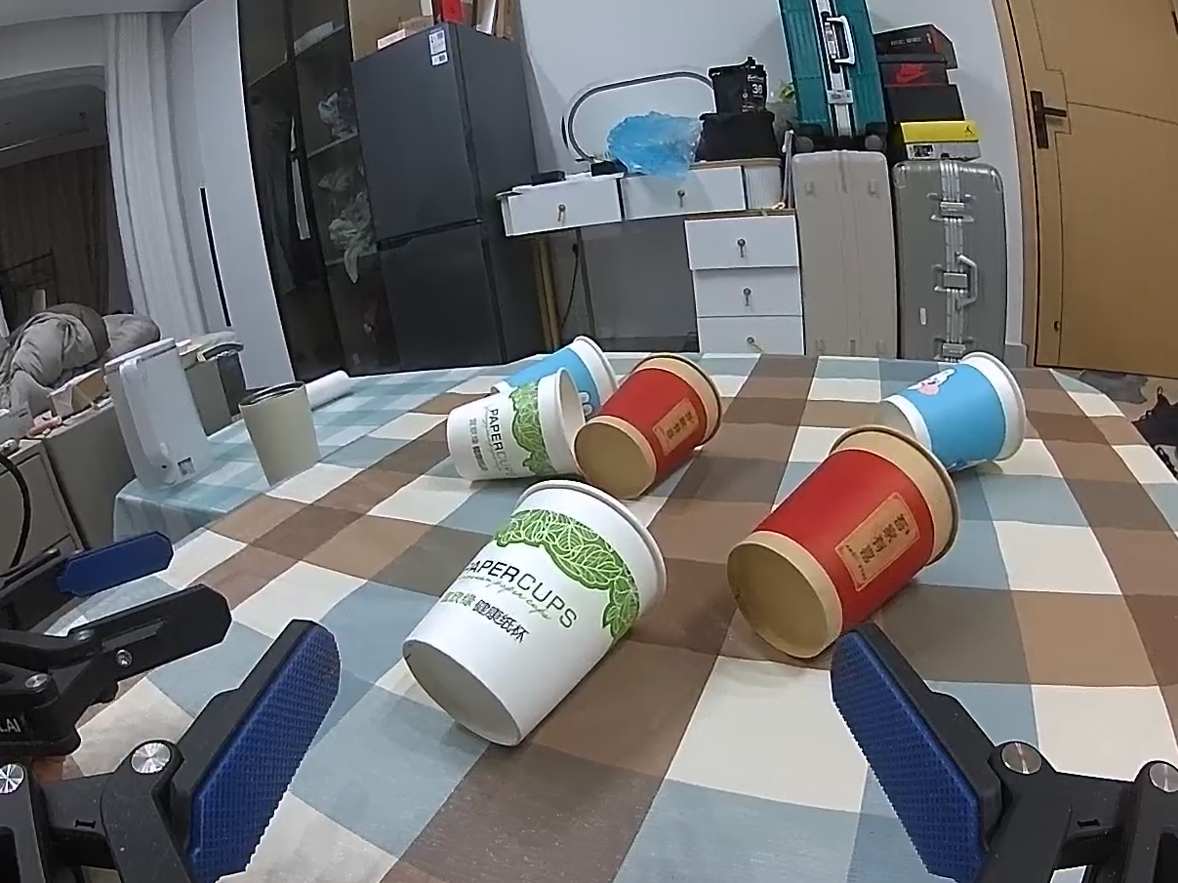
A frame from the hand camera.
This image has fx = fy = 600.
Width across the white paper cup at (570, 572), please. -> A grasp on the white paper cup at (570, 572) requires a jaw opening of about 0.055 metres.
How long is the white paper cup at (570, 572) from one end to the other? -> Measured along its longest side, the white paper cup at (570, 572) is about 0.095 metres.
distance the white paper cup at (570, 572) and the red cup at (874, 514) -> The real-world distance between the white paper cup at (570, 572) and the red cup at (874, 514) is approximately 0.113 metres.
Depth-wise, the blue cup at (960, 413) or the red cup at (874, 514): which comes first? -> Looking at the blue cup at (960, 413) and the red cup at (874, 514), the camera sits closer to the red cup.
